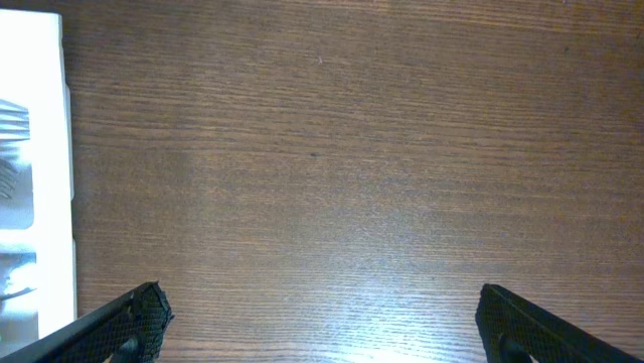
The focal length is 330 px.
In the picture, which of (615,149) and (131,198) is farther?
(615,149)

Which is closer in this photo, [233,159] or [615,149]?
[233,159]

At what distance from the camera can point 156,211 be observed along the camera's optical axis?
230 millimetres

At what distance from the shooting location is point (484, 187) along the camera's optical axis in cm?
25.3

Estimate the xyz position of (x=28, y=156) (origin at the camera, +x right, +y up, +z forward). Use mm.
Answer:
(-191, 15, 213)

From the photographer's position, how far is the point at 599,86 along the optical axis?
0.255 metres

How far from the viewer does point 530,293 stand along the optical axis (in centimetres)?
26.4

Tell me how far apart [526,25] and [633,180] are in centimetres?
15.5

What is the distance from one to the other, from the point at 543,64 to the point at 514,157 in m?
0.075

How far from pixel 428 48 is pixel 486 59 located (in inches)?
1.83

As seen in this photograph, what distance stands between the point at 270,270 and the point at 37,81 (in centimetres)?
17.8

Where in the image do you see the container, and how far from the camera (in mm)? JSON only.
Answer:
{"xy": [40, 61], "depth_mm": 168}

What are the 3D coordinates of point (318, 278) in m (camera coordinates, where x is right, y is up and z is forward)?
(0.000, -0.074, 0.246)

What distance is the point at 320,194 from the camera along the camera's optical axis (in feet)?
0.790

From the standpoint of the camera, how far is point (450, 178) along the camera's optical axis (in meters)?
0.249

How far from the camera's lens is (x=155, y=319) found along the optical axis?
8.9cm

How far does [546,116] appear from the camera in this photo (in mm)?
253
